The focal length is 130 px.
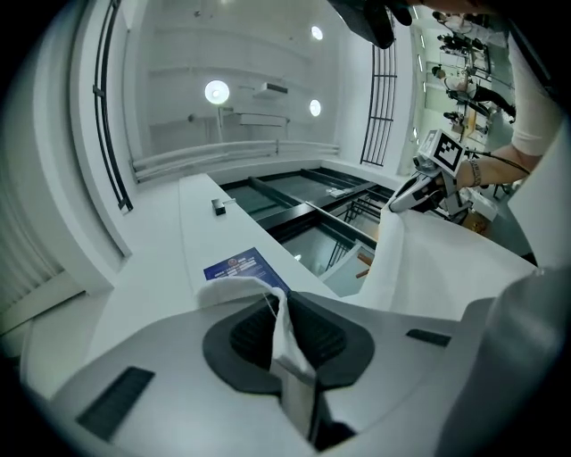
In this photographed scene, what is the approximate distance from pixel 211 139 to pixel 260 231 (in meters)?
3.355

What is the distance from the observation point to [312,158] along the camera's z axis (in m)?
4.332

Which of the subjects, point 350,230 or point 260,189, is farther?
point 260,189

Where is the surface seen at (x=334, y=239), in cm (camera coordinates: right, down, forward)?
(59.1, 16.0, 154.2)

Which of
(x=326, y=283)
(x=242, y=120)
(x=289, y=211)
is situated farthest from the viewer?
(x=242, y=120)

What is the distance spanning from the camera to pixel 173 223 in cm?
94.7

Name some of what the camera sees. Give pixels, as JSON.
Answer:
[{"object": "cloth", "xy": [290, 356]}]

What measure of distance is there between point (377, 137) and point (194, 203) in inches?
208.69

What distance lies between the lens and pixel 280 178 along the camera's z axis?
11.814 ft

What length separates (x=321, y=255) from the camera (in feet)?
4.352

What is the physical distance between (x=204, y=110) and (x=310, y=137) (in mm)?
3310

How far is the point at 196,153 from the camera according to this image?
2277 millimetres

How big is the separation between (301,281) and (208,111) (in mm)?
4011

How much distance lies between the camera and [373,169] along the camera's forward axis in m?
3.581

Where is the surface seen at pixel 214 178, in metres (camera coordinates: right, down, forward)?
(-1.484, -1.028, 2.604)

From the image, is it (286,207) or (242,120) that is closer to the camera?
(286,207)

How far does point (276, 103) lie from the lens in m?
3.071

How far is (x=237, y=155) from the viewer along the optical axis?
2.945 m
